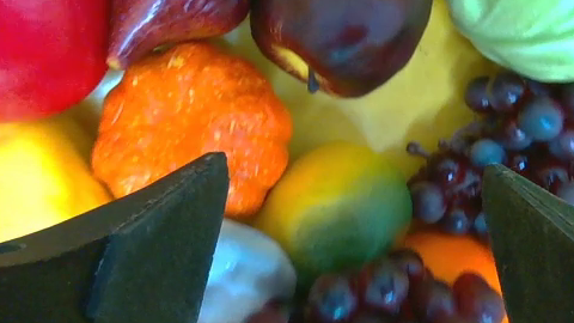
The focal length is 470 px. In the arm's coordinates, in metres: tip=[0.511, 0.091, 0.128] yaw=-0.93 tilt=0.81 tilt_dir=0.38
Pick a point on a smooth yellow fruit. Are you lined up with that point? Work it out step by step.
Smooth yellow fruit: pixel (30, 181)
Spot straight below the gripper: (305, 128)
Offset right in the image ≈ -0.109 m
Offset up in the image ≈ -0.011 m
Image right, in the arm's axes = (cos(yaw), sin(yaw)) = (cos(-0.93), sin(-0.93)) = (0.598, -0.802)
Image up, in the arm's axes = (-sin(yaw), cos(yaw)) = (0.802, 0.598)
Move = offset right · image right + offset up · image up = -0.109 · (0.598, -0.802) + (-0.011) · (0.802, 0.598) = (-0.074, 0.081) m
Target = tip + move = (0.511, 0.091) + (-0.074, 0.081) = (0.437, 0.172) m
Length of the move = √((-0.074)² + 0.081²) = 0.110 m
Lined up (within 0.02 m)? 0.110 ≥ 0.02, so no
